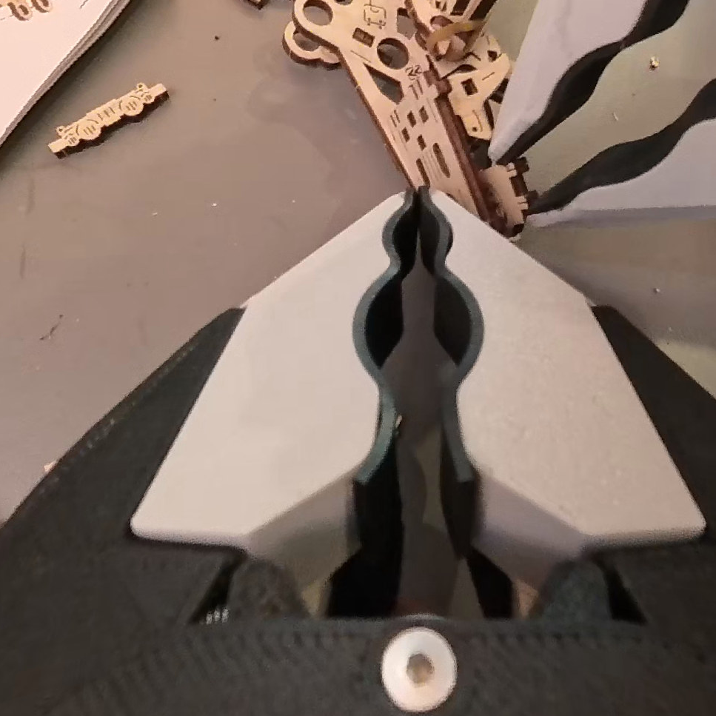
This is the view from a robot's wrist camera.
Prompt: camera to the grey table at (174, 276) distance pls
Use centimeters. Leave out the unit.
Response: 15.5

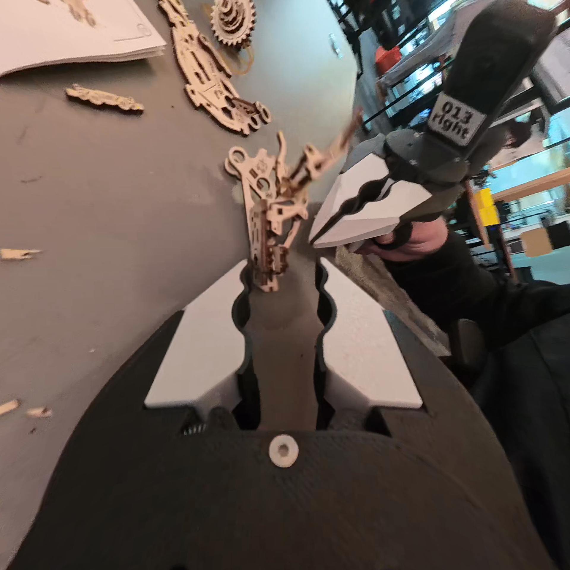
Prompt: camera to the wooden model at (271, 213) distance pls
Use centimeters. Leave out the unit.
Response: 14.2

